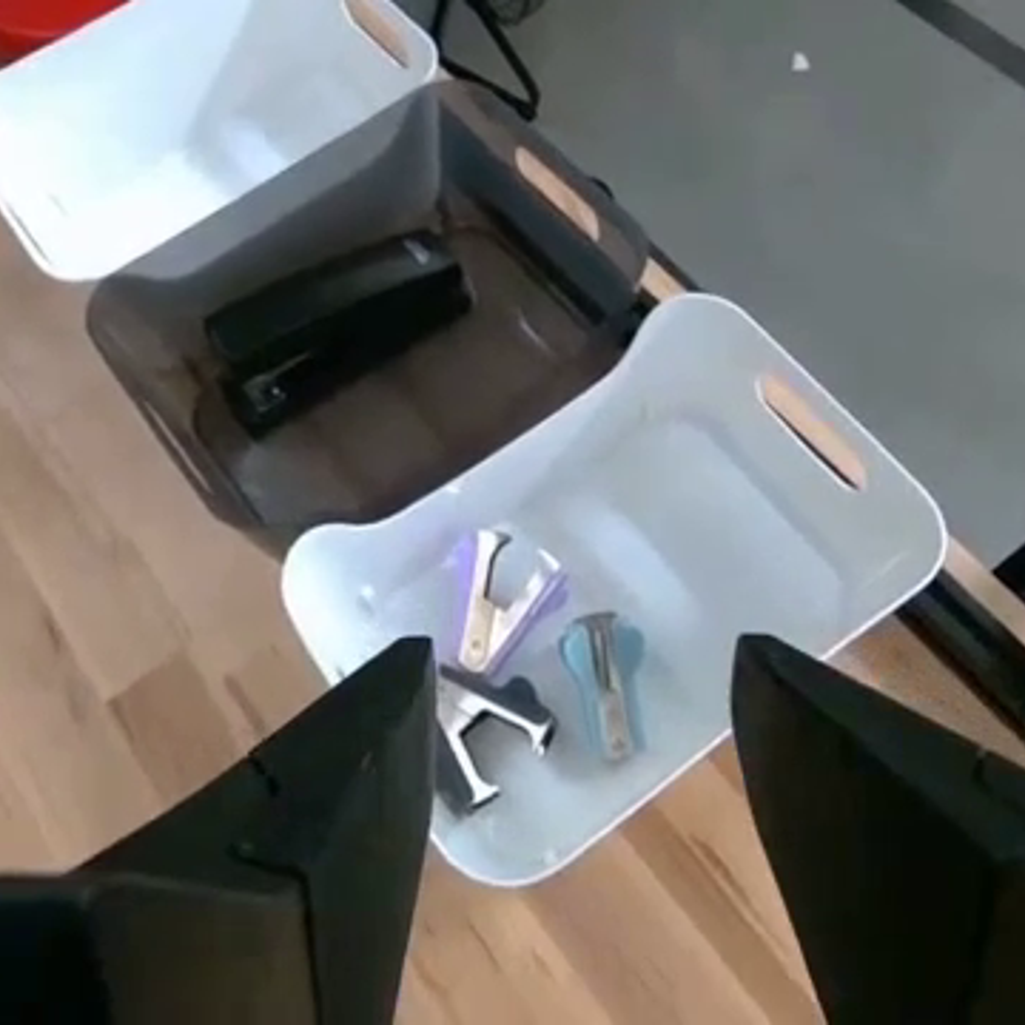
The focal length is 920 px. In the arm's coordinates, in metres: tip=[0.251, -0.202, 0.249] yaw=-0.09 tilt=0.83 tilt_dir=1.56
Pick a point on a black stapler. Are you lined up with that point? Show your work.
Black stapler: at (337, 320)
Spot straight below the gripper: (597, 881)
Error right in the picture ≈ -0.103 m
Error up in the picture ≈ 0.222 m
Picture right, in the arm's axes = (cos(yaw), sin(yaw)) = (cos(-0.09), sin(-0.09)) = (0.996, -0.090)
Picture up, in the arm's axes = (-sin(yaw), cos(yaw)) = (0.090, 0.996)
Move = error right * picture right + error up * picture up = -0.103 * (0.996, -0.090) + 0.222 * (0.090, 0.996) = (-0.083, 0.230) m
Target = tip + move = (0.251, -0.202) + (-0.083, 0.230) = (0.168, 0.028) m
Length of the move = sqrt((-0.083)^2 + 0.230^2) = 0.245 m
Lined up (within 0.02 m)? 0.245 >= 0.02, so no
